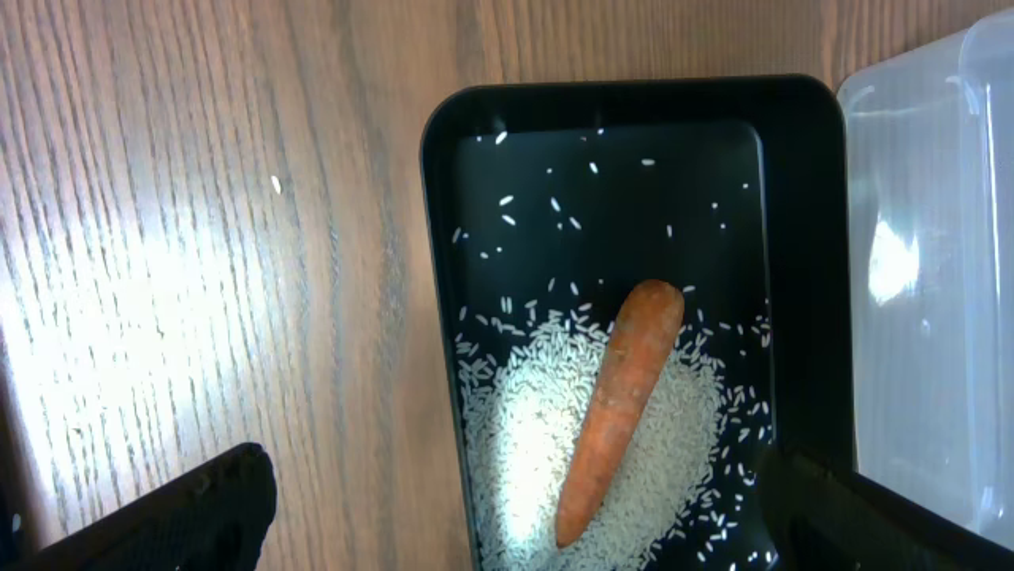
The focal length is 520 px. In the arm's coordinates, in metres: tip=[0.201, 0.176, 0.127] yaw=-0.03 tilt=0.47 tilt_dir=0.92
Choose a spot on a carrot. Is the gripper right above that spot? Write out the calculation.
Carrot: at (650, 319)
Going straight down, the gripper lands at: (419, 336)
Error right in the picture ≈ 0.095 m
Error up in the picture ≈ 0.010 m
Picture right, in the arm's axes = (cos(yaw), sin(yaw)) = (cos(-0.03), sin(-0.03)) = (1.000, -0.030)
Picture up, in the arm's axes = (-sin(yaw), cos(yaw)) = (0.030, 1.000)
Move = error right × picture right + error up × picture up = 0.095 × (1.000, -0.030) + 0.010 × (0.030, 1.000) = (0.095, 0.007) m
Target = tip + move = (0.201, 0.176) + (0.095, 0.007) = (0.296, 0.183) m
Length of the move = √(0.095² + 0.007²) = 0.095 m
Lined up (within 0.02 m)? 0.095 ≥ 0.02, so no
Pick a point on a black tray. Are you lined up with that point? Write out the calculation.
Black tray: at (740, 137)
Going straight down, the gripper lands at: (419, 336)
Error right in the picture ≈ 0.158 m
Error up in the picture ≈ 0.096 m
Picture right, in the arm's axes = (cos(yaw), sin(yaw)) = (cos(-0.03), sin(-0.03)) = (1.000, -0.030)
Picture up, in the arm's axes = (-sin(yaw), cos(yaw)) = (0.030, 1.000)
Move = error right × picture right + error up × picture up = 0.158 × (1.000, -0.030) + 0.096 × (0.030, 1.000) = (0.161, 0.091) m
Target = tip + move = (0.201, 0.176) + (0.161, 0.091) = (0.362, 0.267) m
Length of the move = √(0.161² + 0.091²) = 0.185 m
Lined up (within 0.02 m)? 0.185 ≥ 0.02, so no
